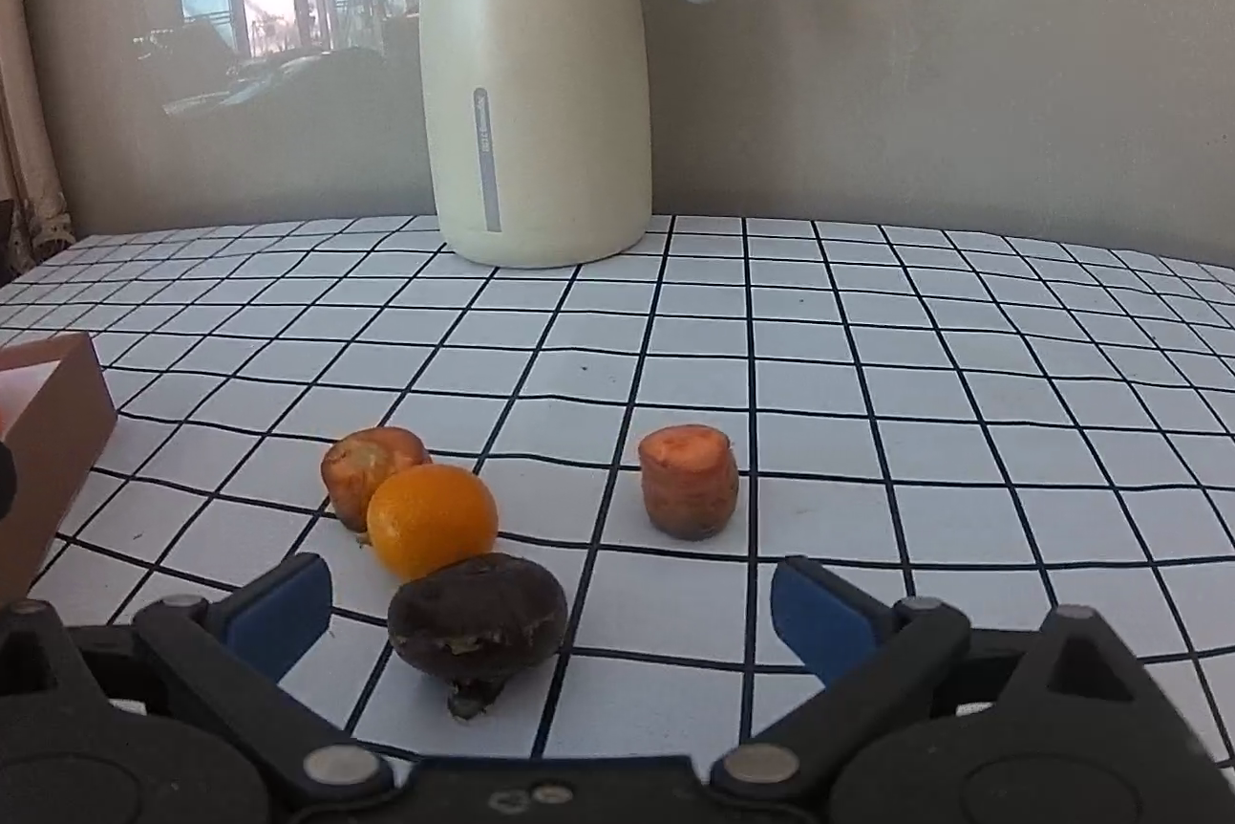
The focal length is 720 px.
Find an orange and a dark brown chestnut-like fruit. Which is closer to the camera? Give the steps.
Orange: at (430, 518), depth: about 18.5 cm
Dark brown chestnut-like fruit: at (488, 618), depth: about 15.1 cm
Comparison: 15.1 < 18.5
Answer: dark brown chestnut-like fruit
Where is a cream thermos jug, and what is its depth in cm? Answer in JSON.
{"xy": [536, 91], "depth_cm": 34.6}
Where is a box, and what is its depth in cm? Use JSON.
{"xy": [48, 388], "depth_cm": 22.5}
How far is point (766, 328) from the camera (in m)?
0.320
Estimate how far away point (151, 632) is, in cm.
7.5
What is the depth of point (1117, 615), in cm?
15.4
